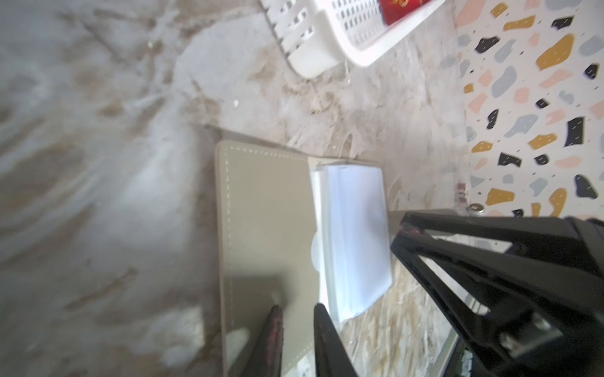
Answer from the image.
Q: how far away is the spot at pixel <433, 285> from the camera in this shot
[1] 6.2 cm
[2] 12.2 cm
A: [2]
Q: what is distance of the spot at pixel <434, 185> to the camera
[1] 72.2 cm
[2] 46.6 cm
[3] 30.1 cm
[4] 112.0 cm
A: [3]
Q: Is the spot at pixel <282, 279> less than 7 cm from the camera?
[1] No
[2] Yes
A: [1]
Q: The spot at pixel <501, 302> is how far from the camera?
[1] 16.0 cm
[2] 10.4 cm
A: [2]
Q: Say how far the spot at pixel <433, 285> is from the spot at pixel <282, 279>.
[1] 9.0 cm
[2] 17.0 cm
A: [1]
